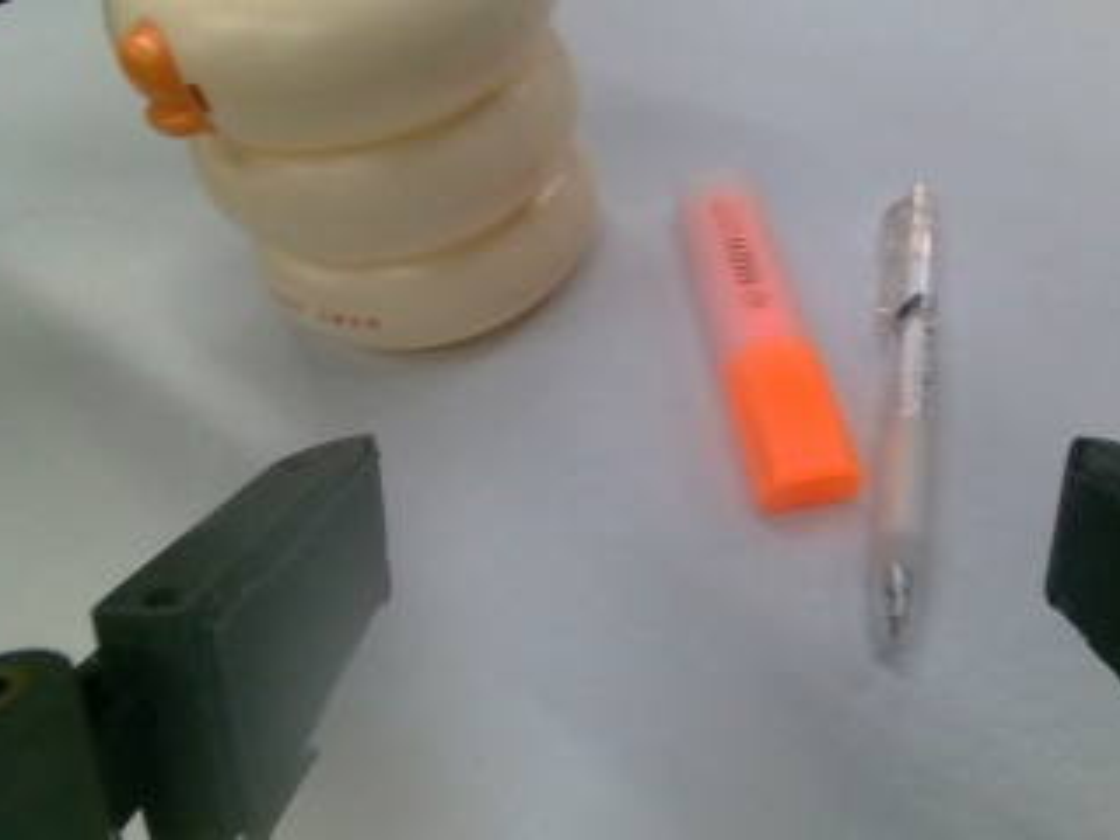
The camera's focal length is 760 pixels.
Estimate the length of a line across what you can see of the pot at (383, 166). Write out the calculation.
Real size ≈ 9.9 cm
Edge pixels: (201, 175), (589, 175)
Apparent size = 589 - 201 = 388 px
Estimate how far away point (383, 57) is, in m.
0.151
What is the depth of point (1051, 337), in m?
0.198
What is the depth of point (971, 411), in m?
0.186
